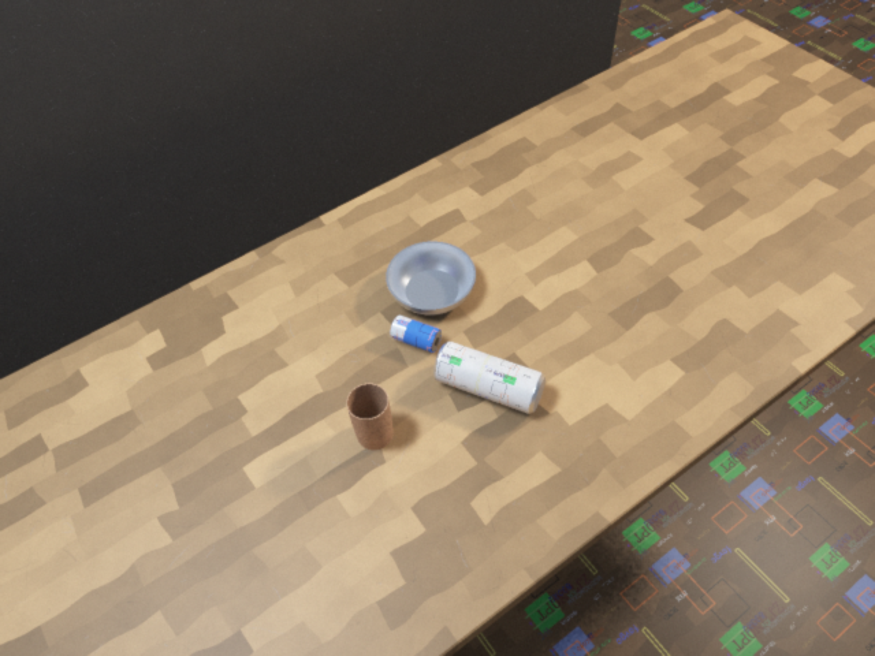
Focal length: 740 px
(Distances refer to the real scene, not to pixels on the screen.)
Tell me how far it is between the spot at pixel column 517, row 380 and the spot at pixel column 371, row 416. 18.8cm
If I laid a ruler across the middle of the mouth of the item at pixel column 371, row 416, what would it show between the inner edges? 4.7cm
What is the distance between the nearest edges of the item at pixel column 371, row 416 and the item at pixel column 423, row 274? 15.2cm
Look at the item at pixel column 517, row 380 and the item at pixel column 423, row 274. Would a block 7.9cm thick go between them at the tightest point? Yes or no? no
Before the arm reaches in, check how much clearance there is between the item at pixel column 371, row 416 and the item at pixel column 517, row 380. 7.6cm
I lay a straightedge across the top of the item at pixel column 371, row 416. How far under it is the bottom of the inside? 7.4cm
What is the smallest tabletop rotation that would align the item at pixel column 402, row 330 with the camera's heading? 62 degrees
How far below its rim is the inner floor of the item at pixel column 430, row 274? 3.4cm
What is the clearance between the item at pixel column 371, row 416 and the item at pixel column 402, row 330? 10.8cm
